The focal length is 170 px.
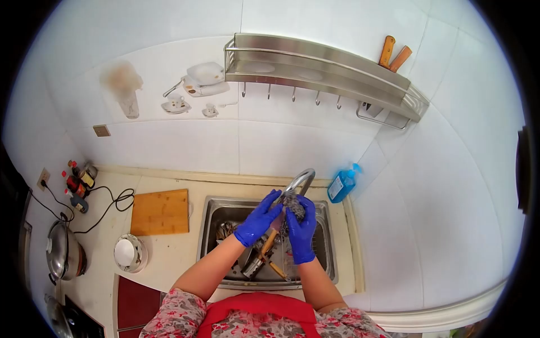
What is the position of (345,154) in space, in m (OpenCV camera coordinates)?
(0.372, -0.074, 0.740)

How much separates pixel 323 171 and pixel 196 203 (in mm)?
644

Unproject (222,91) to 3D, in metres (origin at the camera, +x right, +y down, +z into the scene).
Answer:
(-0.136, -0.255, 0.502)

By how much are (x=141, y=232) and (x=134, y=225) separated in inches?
2.22

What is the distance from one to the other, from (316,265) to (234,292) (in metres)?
0.413

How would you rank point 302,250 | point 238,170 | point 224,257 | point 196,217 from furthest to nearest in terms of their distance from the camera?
point 238,170, point 196,217, point 302,250, point 224,257

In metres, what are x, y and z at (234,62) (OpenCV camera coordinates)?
(-0.083, -0.294, 0.399)

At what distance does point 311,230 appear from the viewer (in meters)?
0.372

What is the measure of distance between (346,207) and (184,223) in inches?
31.80

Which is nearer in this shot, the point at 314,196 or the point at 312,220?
the point at 312,220

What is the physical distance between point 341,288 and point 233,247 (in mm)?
589

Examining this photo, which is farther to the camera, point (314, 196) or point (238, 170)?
point (314, 196)

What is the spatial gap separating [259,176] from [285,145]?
24.8 centimetres

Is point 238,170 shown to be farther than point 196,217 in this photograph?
Yes

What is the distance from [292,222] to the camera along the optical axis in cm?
37.9

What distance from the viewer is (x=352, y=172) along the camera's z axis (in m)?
0.716

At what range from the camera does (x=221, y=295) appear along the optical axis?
0.545m

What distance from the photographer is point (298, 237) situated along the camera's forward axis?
37.1 cm

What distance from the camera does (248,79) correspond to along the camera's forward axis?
1.084 ft

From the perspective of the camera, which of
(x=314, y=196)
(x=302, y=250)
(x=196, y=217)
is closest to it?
(x=302, y=250)

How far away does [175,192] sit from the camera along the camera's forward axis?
0.788 m

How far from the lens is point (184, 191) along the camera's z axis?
0.800 meters

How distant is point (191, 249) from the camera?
65.1 cm
